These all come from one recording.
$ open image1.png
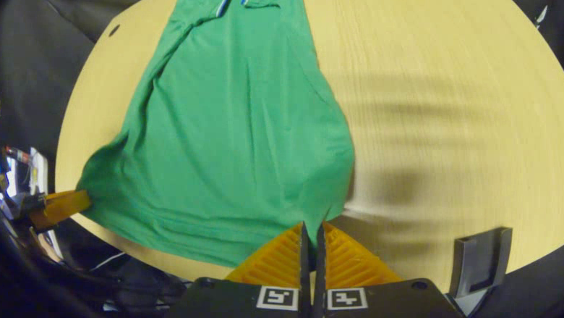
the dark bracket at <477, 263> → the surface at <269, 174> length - 212 mm
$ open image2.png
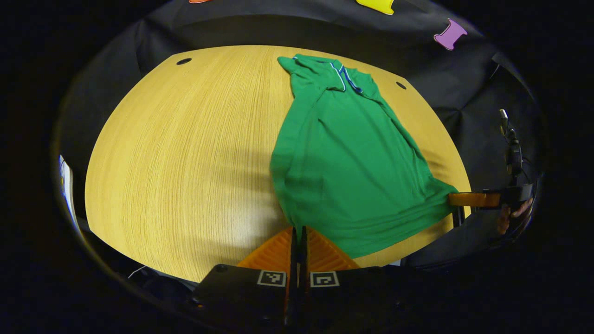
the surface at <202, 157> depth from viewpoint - 169 mm
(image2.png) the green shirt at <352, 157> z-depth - 187 mm
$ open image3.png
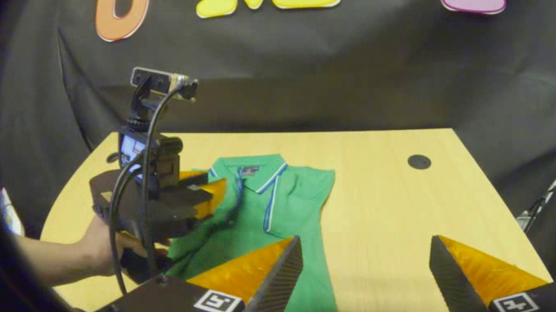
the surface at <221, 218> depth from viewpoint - 476 mm
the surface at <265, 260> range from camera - 129 mm
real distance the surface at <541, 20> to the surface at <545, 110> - 276 mm
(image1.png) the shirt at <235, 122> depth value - 238 mm
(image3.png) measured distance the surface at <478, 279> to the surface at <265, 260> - 102 mm
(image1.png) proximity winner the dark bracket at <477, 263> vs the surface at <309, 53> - The dark bracket at <477, 263>
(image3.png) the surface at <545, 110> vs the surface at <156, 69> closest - The surface at <545, 110>
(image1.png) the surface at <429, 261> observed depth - 156 mm
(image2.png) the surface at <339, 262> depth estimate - 70 mm
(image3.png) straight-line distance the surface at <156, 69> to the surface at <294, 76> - 399 mm
